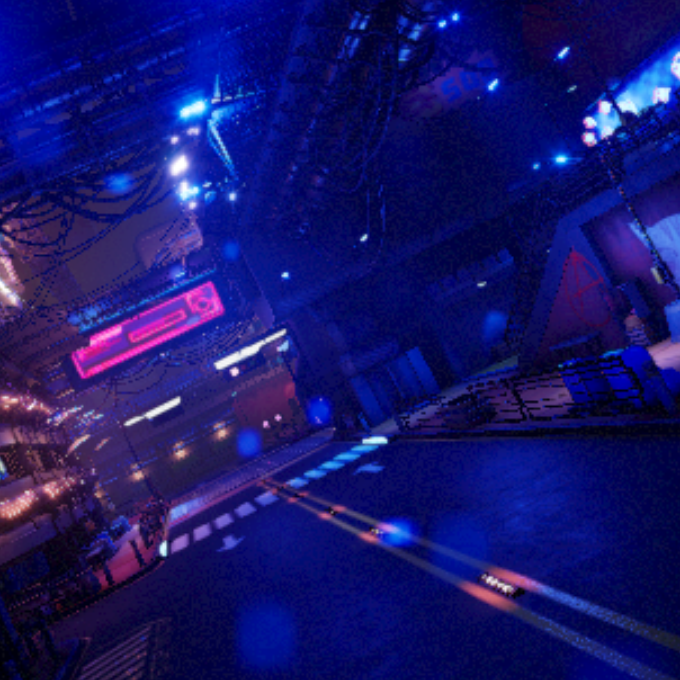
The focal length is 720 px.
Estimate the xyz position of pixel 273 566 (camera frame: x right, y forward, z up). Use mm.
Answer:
(-1775, 17927, -5626)

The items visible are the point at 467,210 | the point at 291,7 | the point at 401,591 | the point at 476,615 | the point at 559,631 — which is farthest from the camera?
the point at 467,210

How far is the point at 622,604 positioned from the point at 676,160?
14441 millimetres

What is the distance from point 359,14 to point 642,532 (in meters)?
14.3

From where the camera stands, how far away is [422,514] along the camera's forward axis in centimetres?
1633

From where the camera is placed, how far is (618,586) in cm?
894

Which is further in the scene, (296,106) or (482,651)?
(296,106)

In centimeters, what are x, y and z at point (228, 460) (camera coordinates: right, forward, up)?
(-1201, 7391, -1247)

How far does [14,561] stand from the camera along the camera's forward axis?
29790 mm

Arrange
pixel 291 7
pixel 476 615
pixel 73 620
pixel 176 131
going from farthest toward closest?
pixel 176 131, pixel 73 620, pixel 291 7, pixel 476 615

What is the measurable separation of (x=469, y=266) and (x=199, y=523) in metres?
19.6

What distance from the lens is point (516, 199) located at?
41398 mm

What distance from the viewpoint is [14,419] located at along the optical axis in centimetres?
3283

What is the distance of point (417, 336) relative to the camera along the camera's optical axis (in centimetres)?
4045

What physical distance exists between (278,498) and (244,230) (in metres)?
14.7

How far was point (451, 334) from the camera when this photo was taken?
3930cm

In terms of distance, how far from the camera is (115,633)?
18.5 m

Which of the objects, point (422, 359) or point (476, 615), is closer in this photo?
point (476, 615)

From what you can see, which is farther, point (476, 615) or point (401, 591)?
point (401, 591)

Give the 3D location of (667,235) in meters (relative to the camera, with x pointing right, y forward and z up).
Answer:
(8.87, 21.55, 2.93)

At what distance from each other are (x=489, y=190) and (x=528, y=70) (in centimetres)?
923

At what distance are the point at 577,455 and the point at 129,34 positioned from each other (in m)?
21.6

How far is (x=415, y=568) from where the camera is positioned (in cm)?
1285
